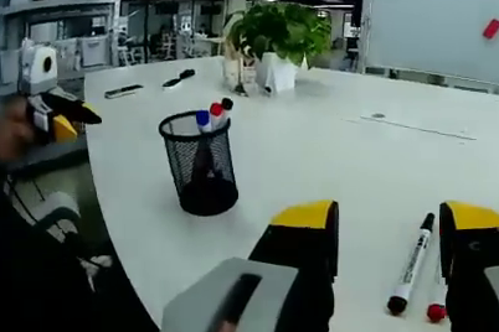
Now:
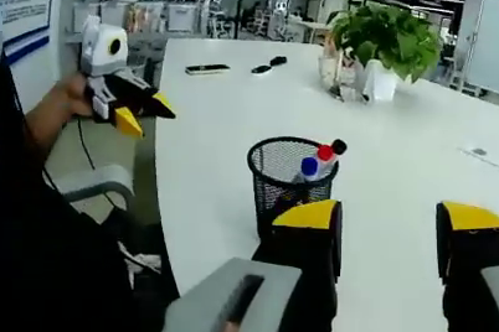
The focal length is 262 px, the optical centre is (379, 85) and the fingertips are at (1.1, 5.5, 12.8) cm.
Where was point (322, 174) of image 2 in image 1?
[214, 126]
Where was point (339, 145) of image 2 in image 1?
[227, 103]
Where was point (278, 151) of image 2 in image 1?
[184, 124]
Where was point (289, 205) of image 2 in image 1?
[204, 172]
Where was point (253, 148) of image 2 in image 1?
[163, 122]
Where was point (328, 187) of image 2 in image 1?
[225, 142]
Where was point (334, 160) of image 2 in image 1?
[225, 116]
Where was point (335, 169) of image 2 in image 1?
[228, 124]
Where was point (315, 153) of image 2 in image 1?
[208, 111]
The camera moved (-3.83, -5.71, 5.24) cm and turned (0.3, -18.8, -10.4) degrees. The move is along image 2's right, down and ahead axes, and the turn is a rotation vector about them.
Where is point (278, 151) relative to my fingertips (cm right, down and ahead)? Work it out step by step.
In image 1: (184, 124)
Lens distortion: too large to triangulate
Depth: about 26.0 cm
Right of the camera: about -10.8 cm
Down from the camera: about 7.1 cm
From the fingertips = (right, down, depth) - fingertips = (-10.8, 7.1, 26.0) - (1.1, 5.5, 12.8) = (-11.9, 1.6, 13.2) cm
Is that point where the fingertips would close? no
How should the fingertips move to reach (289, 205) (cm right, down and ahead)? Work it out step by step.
In image 1: (204, 172)
Lens distortion: too large to triangulate
Depth: about 20.0 cm
Right of the camera: about -7.7 cm
Down from the camera: about 10.3 cm
From the fingertips = (right, down, depth) - fingertips = (-7.7, 10.3, 20.0) - (1.1, 5.5, 12.8) = (-8.8, 4.8, 7.2) cm
Is that point where the fingertips would close? no
